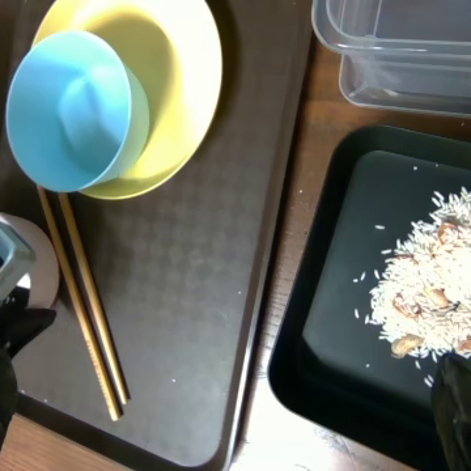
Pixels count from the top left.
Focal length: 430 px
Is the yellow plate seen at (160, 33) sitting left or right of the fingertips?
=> left
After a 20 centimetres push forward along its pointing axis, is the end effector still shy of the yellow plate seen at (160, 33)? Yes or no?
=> Yes.
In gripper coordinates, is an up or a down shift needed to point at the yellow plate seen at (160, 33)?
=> Up.
